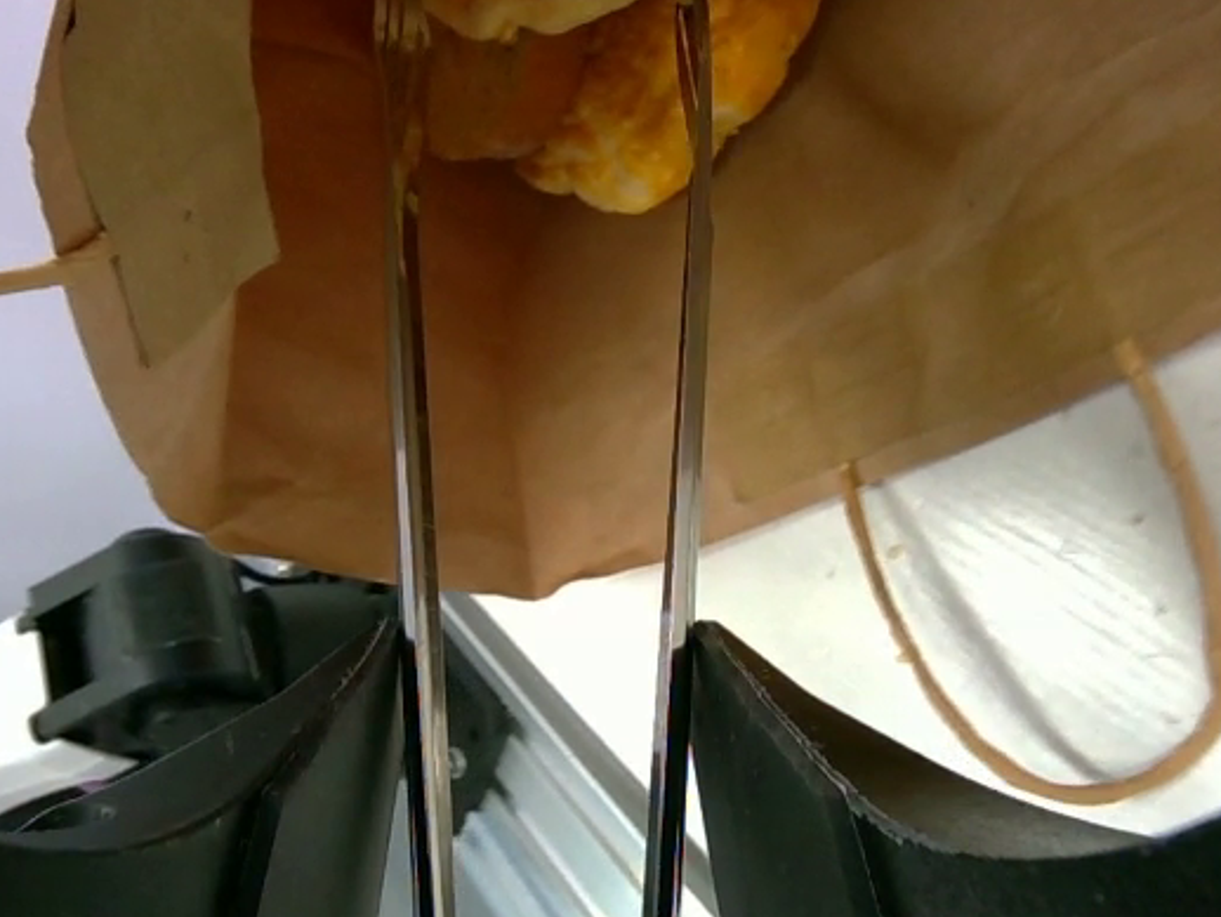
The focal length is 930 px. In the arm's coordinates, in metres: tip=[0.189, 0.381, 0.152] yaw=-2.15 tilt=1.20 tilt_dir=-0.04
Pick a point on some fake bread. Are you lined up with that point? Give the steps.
Fake bread: at (755, 8)
Where the gripper would land if lowered vertically: (989, 580)
Gap right in the picture ≈ -0.053 m
Gap up in the picture ≈ 0.166 m
Picture right, in the arm's axes = (cos(yaw), sin(yaw)) = (cos(-2.15), sin(-2.15)) = (-0.547, -0.837)
Picture up, in the arm's axes = (-sin(yaw), cos(yaw)) = (0.837, -0.547)
Move = gap right · picture right + gap up · picture up = -0.053 · (-0.547, -0.837) + 0.166 · (0.837, -0.547) = (0.168, -0.046) m
New position = tip + move = (0.189, 0.381) + (0.168, -0.046) = (0.357, 0.335) m
Distance to move = √(0.168² + (-0.046)²) = 0.174 m
Lined up (within 0.02 m)? 0.174 ≥ 0.02, so no
